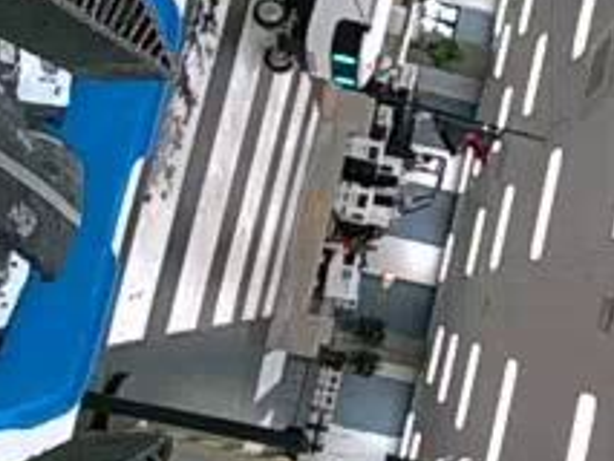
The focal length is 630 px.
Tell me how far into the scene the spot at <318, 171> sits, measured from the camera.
It's roughly 294.4in from the lens.

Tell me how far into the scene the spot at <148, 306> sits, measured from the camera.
It's roughly 120.8in from the lens.

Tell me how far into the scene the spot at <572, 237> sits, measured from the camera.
It's roughly 215.1in from the lens.

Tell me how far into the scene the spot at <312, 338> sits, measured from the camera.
It's roughly 297.3in from the lens.

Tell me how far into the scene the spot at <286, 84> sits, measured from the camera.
It's roughly 191.7in from the lens.

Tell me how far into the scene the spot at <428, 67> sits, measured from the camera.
It's roughly 495.4in from the lens.

